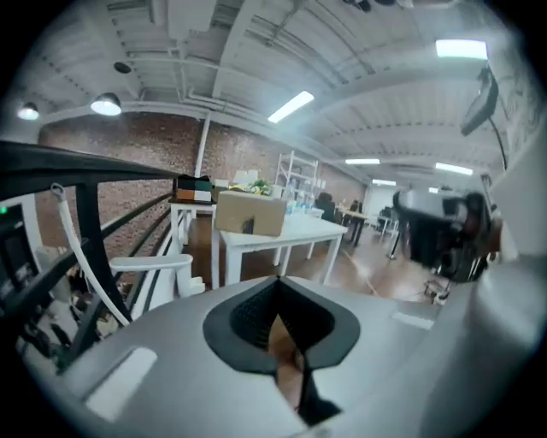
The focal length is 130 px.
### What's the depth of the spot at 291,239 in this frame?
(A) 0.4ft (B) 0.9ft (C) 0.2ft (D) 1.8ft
(D)

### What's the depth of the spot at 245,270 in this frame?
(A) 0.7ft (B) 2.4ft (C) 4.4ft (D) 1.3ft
(C)

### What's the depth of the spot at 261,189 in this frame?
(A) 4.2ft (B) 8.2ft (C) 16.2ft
(A)

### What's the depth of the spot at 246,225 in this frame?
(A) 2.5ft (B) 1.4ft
(B)

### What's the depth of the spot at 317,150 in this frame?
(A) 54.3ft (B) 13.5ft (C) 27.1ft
(B)

